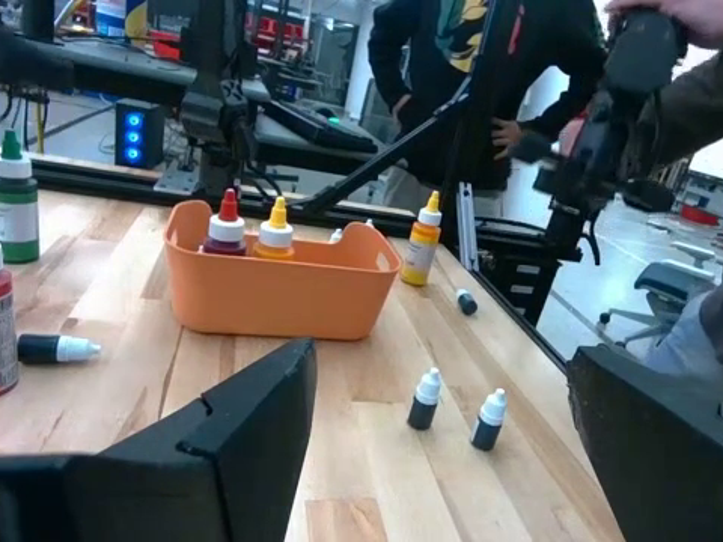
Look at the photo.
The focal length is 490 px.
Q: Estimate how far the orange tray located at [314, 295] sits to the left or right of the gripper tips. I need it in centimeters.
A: 9.1 cm to the left
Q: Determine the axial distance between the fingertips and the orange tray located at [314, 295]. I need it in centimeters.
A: roughly 30.5 cm
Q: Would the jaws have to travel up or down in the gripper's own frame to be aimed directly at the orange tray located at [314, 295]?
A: down
